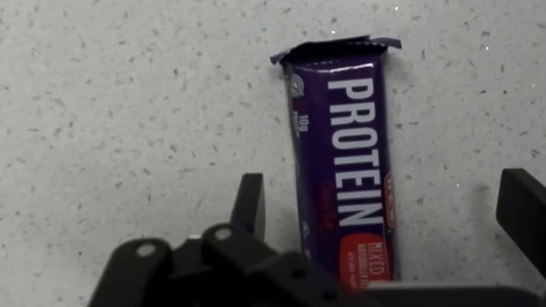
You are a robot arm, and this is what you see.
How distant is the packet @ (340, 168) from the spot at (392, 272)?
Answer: They're about 4.6 centimeters apart.
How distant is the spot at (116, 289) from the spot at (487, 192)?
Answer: They're about 14.9 centimeters apart.
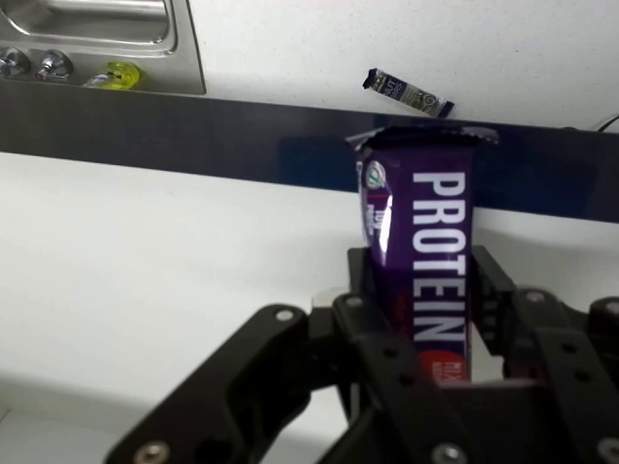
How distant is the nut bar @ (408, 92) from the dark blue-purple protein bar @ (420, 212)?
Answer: They're about 74.7 centimeters apart.
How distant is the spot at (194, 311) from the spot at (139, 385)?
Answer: They're about 12.9 centimeters apart.
